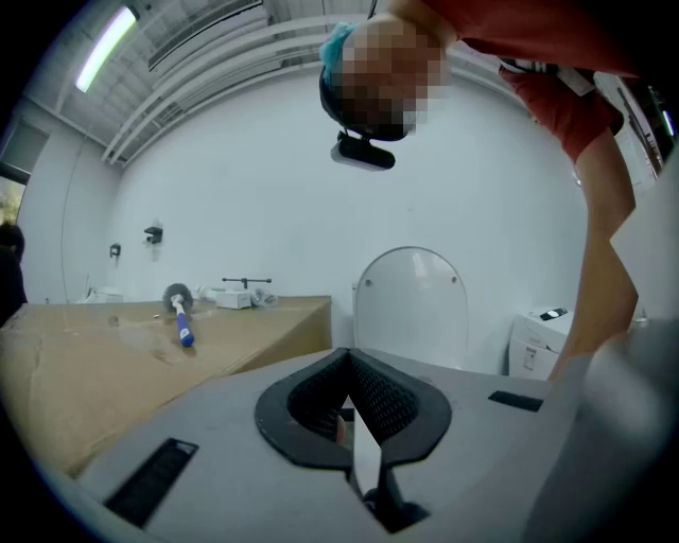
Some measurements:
Now determine: point (x=328, y=332) or point (x=456, y=326), which is farther from the camera? Use a full sentence. Checking point (x=328, y=332) against point (x=456, y=326), the farther from the camera turns out to be point (x=328, y=332).
Checking: how far is point (x=230, y=175) from my camera right now, in centimeters? Use a full sentence. Relative to the camera, point (x=230, y=175) sits at a depth of 77.2 cm.
Please tell me the depth of point (x=343, y=307) as seen from the camera. [centimeters] Use a full sentence. The camera sees point (x=343, y=307) at a depth of 67.9 cm.
